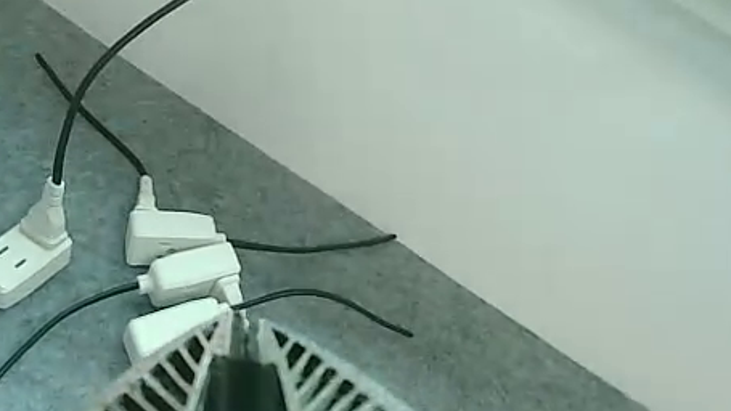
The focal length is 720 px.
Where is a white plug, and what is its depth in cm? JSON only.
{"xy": [182, 276], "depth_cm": 35.8}
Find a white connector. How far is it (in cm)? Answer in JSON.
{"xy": [13, 265], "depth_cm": 34.8}
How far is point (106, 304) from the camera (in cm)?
36.7
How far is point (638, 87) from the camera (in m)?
0.363
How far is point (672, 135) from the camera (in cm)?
37.0
